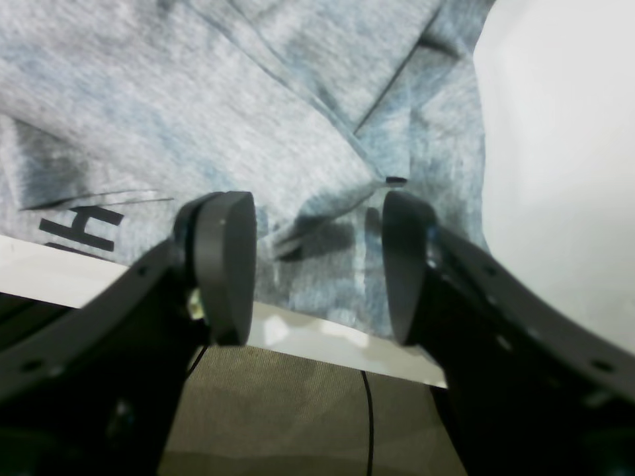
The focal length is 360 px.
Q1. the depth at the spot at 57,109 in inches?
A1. Somewhere near 6.3 inches.

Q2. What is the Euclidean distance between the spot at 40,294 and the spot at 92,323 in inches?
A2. Roughly 6.7 inches in a straight line.

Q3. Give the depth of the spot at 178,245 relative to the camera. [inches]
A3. Close to 3.3 inches.

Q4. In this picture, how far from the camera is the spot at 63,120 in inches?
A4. It's about 6.4 inches away.

